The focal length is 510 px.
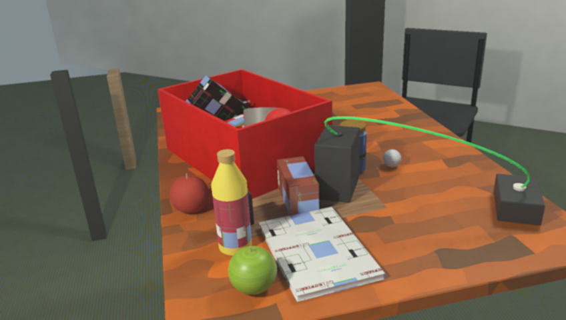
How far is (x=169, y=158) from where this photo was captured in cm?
133.0

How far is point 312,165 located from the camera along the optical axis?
120.2 cm

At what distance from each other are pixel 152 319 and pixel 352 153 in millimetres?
1353

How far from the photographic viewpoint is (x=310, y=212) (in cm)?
103.6

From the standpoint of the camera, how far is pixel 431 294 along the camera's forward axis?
82.1 cm

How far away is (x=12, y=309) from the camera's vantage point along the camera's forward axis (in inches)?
83.57

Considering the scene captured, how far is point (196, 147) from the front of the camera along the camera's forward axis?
4.012 feet

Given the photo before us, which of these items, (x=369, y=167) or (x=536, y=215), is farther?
(x=369, y=167)

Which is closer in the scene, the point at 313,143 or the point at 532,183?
the point at 532,183

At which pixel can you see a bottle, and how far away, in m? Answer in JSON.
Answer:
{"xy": [231, 205], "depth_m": 0.891}

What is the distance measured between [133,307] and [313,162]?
4.219 ft

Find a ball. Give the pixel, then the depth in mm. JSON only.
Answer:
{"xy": [392, 158], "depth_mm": 1202}

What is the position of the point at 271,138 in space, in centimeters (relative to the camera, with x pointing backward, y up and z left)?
(-109.5, 4.7, 2.5)

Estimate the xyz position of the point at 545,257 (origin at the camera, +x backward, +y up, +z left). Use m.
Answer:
(-0.893, -0.171, -0.462)

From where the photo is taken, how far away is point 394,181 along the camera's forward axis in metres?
1.166

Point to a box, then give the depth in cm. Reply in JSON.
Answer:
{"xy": [216, 100], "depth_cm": 133.6}

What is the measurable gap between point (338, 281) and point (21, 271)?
2029 mm

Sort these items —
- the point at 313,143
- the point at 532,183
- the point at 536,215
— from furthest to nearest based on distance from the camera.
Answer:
the point at 313,143
the point at 532,183
the point at 536,215

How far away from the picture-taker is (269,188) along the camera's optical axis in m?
1.140

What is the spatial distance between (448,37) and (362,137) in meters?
1.753
